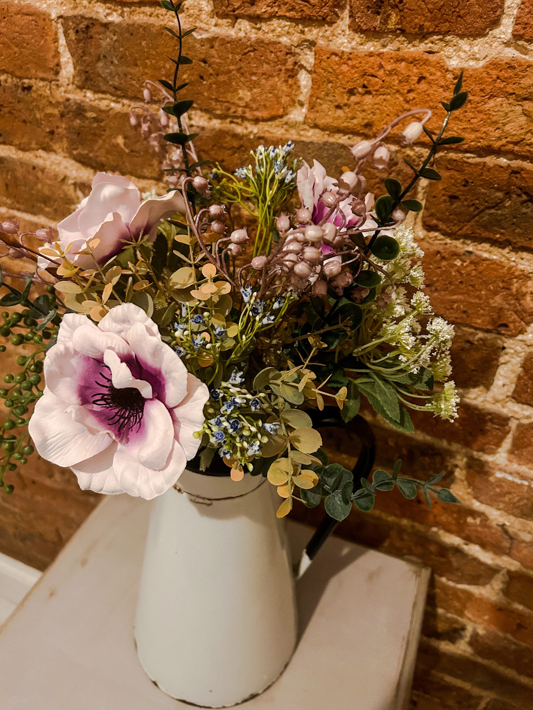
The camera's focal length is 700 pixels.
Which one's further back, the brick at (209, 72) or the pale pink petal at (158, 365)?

The brick.

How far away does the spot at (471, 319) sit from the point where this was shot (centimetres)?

59.3 centimeters.

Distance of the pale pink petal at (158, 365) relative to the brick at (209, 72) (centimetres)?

29.5 centimeters.

